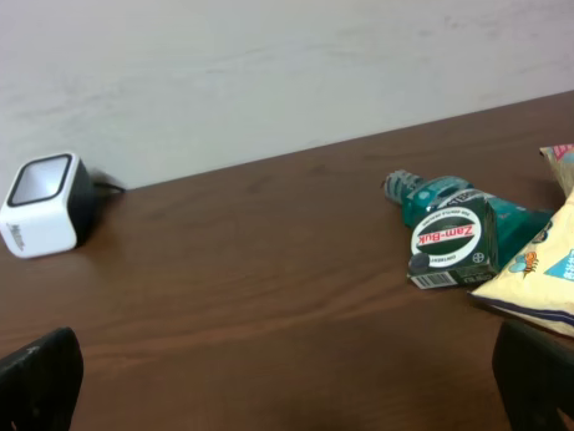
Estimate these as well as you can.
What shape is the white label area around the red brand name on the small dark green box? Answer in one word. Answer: Oval
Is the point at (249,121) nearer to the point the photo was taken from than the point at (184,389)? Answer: no
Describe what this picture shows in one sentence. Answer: A brown wooden-looking table against a pale wall holds a white and black cube-like device on the left and a Zam-Buk box, a teal bottle-like item and a yellowish packet on the right, with two dark gripper fingers at the bottom corners.
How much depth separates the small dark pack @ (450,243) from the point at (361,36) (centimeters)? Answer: 24.1 centimeters
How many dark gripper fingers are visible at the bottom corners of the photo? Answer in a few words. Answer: Two gripper fingers
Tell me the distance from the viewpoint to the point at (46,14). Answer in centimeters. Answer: 49.0 centimeters
